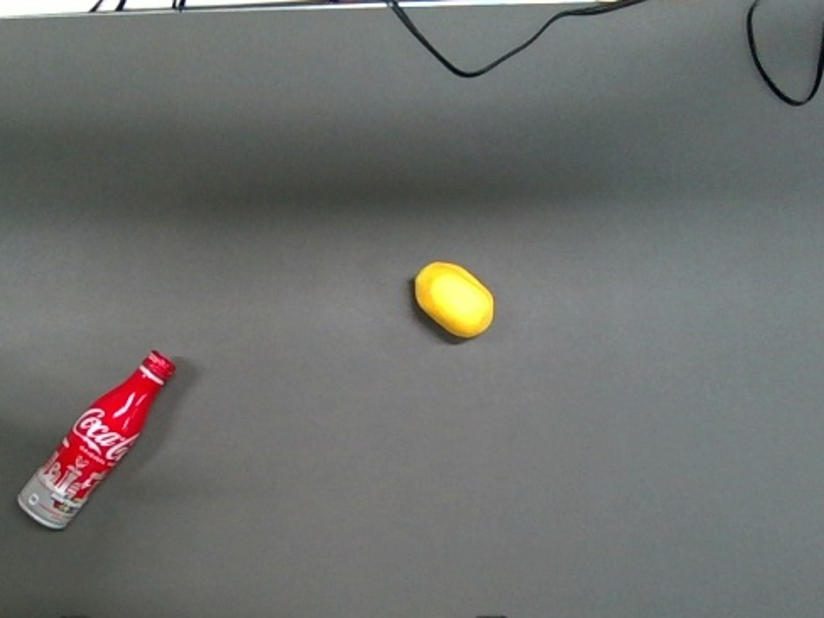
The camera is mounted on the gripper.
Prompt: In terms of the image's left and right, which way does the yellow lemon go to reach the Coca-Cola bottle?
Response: Left.

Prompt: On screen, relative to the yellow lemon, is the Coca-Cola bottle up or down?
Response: Down.

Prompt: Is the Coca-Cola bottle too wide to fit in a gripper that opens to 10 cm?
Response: No.

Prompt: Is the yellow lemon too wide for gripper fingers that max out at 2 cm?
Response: Yes.

